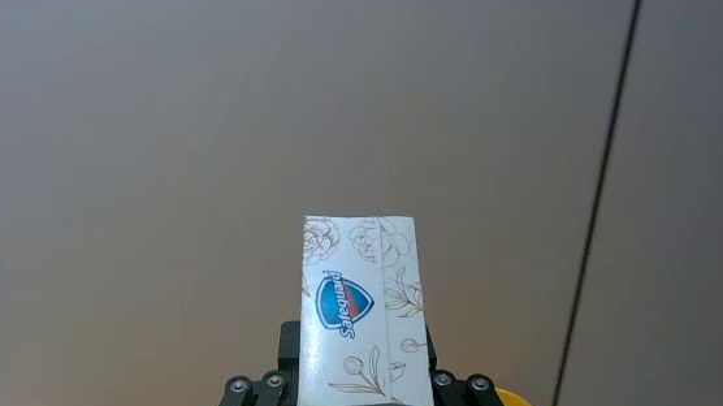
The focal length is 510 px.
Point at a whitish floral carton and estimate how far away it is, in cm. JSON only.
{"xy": [364, 362], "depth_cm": 13.9}
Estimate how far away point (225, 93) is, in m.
0.326
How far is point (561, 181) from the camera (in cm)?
35.2
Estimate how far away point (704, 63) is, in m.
0.318
